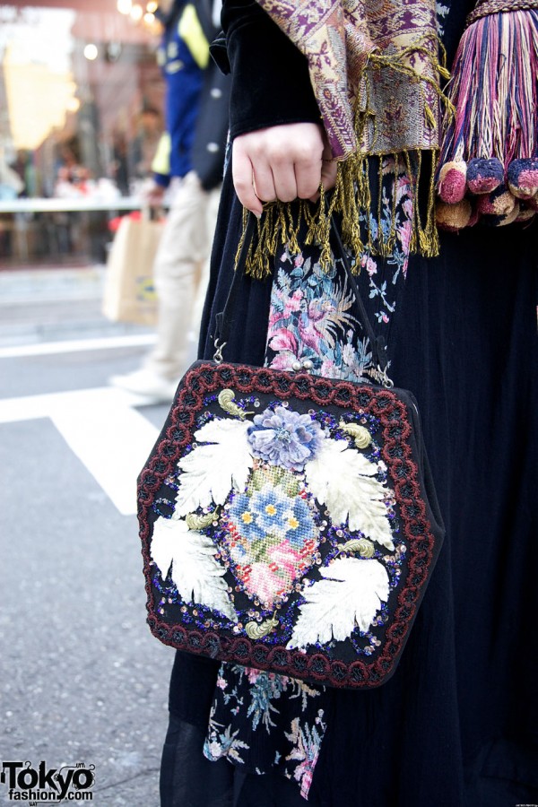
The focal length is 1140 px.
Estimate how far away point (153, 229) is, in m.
3.27
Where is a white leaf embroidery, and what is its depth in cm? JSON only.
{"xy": [350, 490], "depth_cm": 97.2}
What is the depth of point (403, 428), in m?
0.96
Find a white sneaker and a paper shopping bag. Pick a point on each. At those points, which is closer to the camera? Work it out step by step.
White sneaker: pixel (146, 386), depth ≈ 298.7 cm
Paper shopping bag: pixel (132, 272), depth ≈ 334.4 cm
Compare the depths: 298.7 < 334.4
Answer: white sneaker
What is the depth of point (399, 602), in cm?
96.7
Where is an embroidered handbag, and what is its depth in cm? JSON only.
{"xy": [289, 517], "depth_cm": 98.7}
